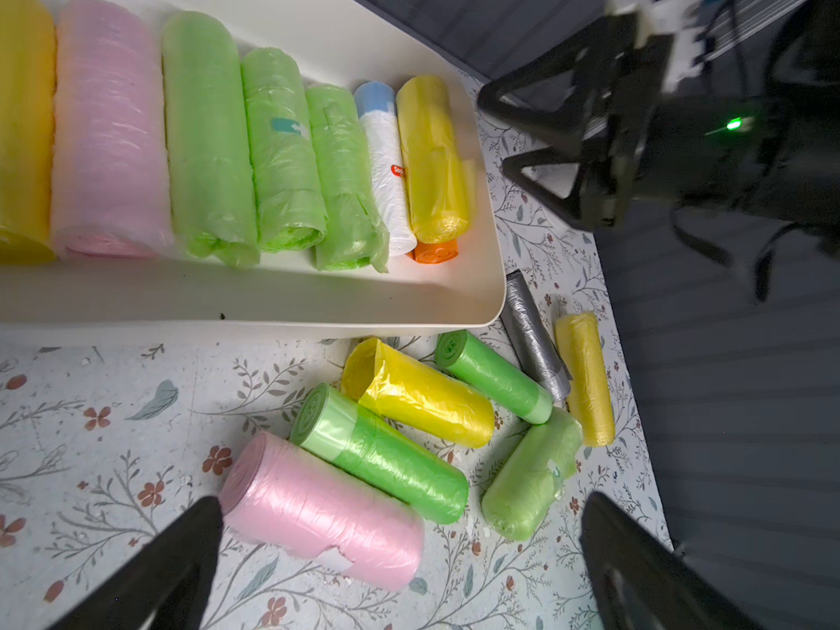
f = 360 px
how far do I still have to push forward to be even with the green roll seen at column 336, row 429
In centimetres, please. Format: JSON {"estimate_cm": 11.8}
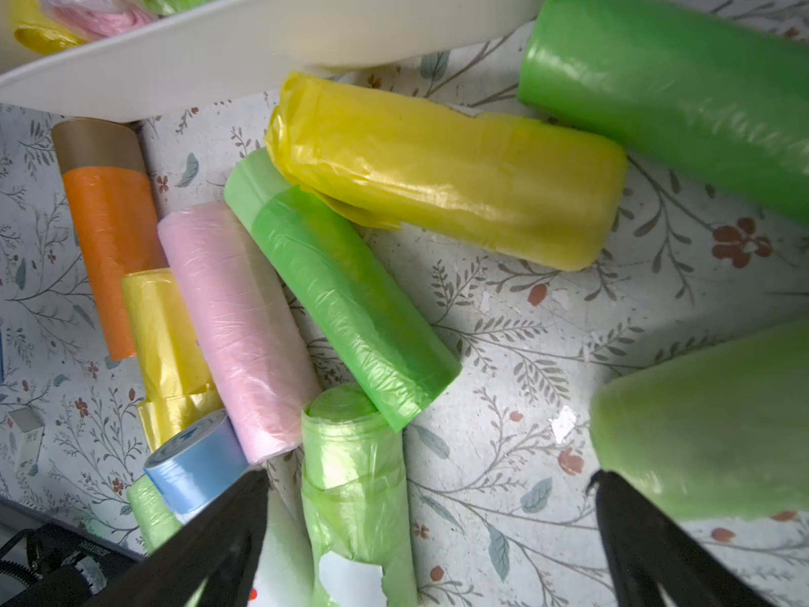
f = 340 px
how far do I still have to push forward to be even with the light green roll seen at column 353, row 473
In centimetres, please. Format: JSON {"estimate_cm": 4.9}
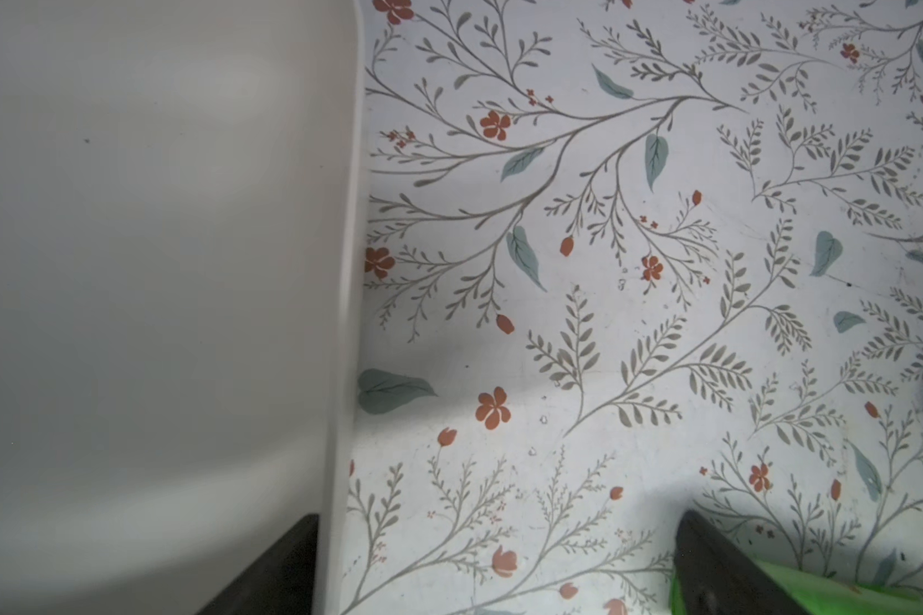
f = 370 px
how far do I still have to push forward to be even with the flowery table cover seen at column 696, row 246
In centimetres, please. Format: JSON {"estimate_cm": 13.5}
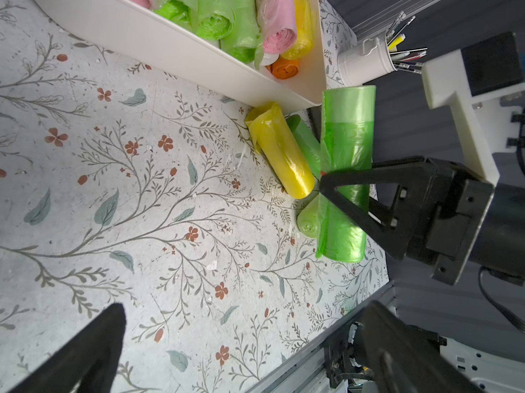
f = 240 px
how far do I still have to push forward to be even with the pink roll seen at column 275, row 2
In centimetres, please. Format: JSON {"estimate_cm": 29.1}
